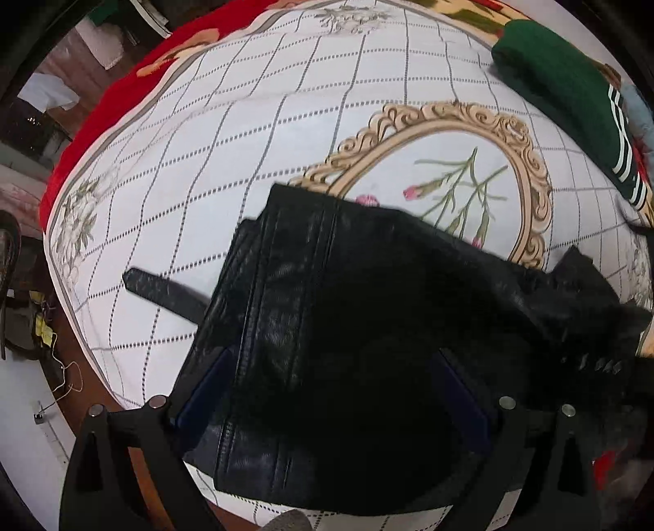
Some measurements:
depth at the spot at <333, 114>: 21.9 centimetres
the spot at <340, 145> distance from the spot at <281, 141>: 5.7 centimetres
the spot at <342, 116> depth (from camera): 21.9 centimetres
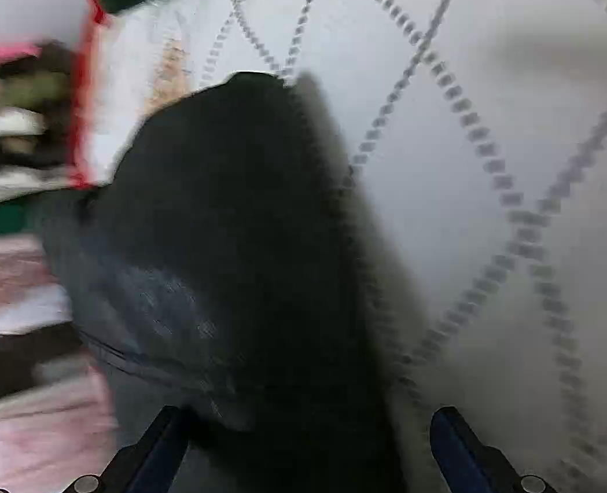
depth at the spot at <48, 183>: 124.4 centimetres
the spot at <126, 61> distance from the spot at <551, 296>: 47.8 centimetres
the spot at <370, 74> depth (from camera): 10.2 centimetres
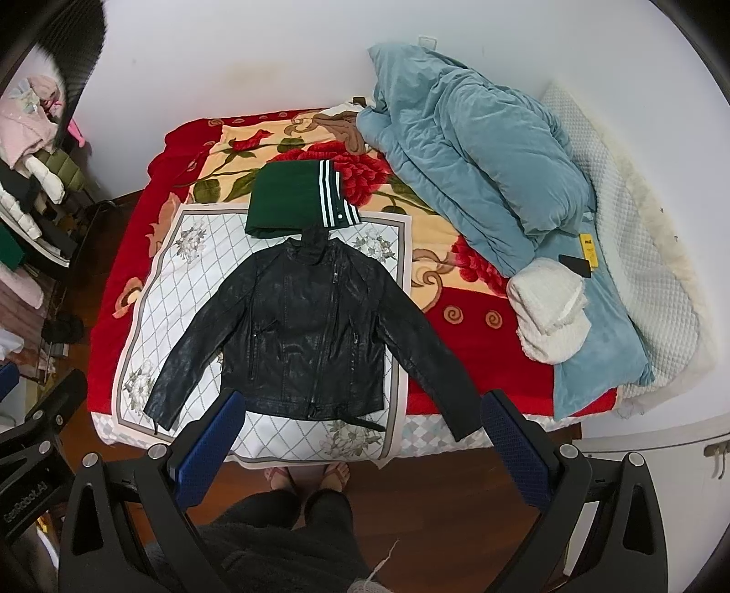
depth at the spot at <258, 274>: 76.4 centimetres
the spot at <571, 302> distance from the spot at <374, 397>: 65.9 centimetres
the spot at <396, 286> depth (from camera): 78.0 centimetres
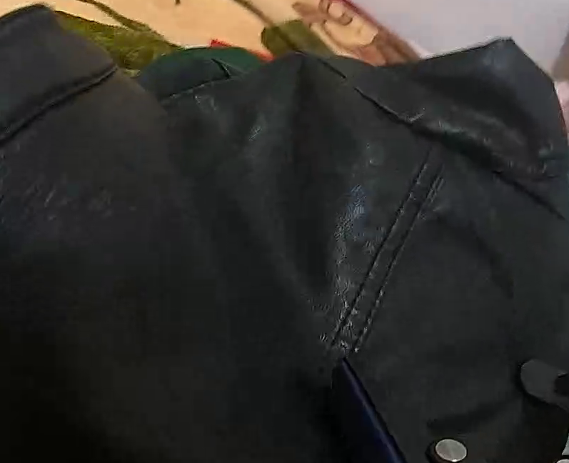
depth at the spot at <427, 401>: 14.3 centimetres
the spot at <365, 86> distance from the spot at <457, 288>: 10.0 centimetres
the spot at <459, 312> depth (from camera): 16.4 centimetres
